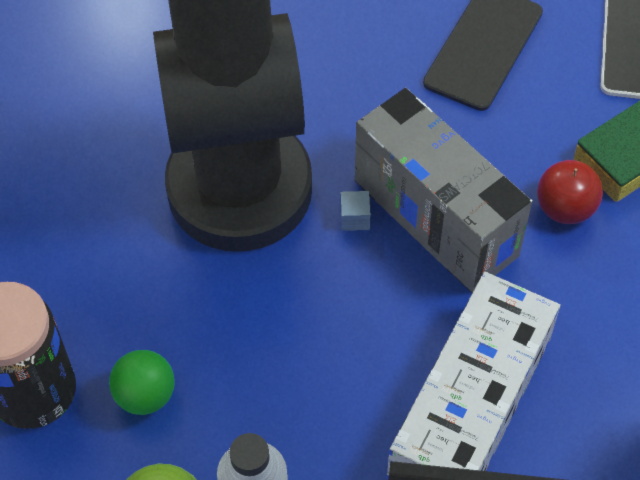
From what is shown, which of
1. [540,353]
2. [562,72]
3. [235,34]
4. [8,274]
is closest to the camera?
[235,34]

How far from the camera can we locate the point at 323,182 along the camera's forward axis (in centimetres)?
134.7

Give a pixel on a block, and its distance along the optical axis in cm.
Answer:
(355,210), 129.8 cm

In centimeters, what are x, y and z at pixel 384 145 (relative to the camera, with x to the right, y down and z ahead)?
(5.8, -8.6, 124.9)

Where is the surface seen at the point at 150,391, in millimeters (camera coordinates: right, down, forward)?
(-145, 130, 1181)

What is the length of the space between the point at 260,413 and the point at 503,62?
1.490 feet

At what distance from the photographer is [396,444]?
1132 mm

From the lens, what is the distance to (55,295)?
4.214 ft

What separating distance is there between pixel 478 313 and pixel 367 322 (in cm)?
12.0

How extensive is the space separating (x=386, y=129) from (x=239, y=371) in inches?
10.12

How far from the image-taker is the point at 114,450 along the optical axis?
1205mm

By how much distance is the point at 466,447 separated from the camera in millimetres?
1131

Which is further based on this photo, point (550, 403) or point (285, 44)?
point (550, 403)

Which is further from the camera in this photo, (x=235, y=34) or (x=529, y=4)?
(x=529, y=4)

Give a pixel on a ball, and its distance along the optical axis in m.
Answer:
(141, 382), 1.179 m

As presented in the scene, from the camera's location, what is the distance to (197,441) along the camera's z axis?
120.8 centimetres

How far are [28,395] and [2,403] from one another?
1.15 inches

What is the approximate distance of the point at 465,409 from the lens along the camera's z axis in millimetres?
1148

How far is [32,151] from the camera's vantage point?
136.9cm
